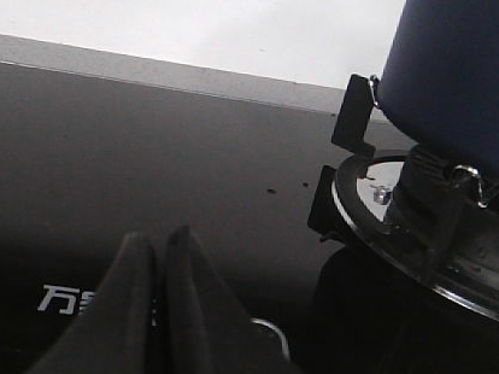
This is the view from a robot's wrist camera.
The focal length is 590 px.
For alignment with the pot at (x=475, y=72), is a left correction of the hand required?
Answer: no
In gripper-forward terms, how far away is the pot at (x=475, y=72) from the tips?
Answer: 145 millimeters along the approach axis.
